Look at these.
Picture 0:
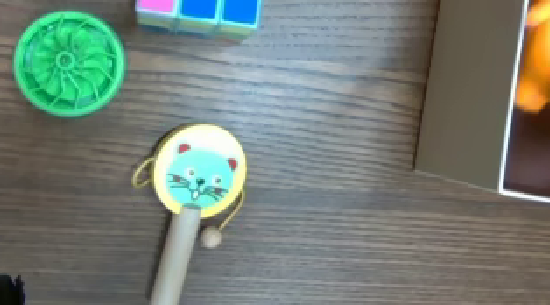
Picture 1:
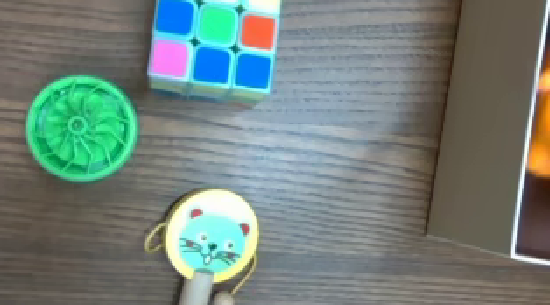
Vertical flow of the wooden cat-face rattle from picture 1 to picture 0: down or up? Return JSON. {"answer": "up"}
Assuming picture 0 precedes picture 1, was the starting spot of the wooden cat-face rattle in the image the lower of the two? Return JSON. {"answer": "no"}
